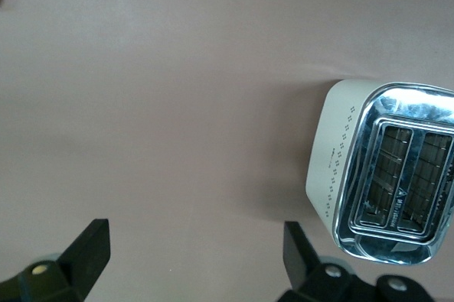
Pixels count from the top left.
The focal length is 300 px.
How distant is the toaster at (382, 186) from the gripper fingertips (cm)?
36
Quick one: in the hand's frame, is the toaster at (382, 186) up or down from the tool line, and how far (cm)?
down 7
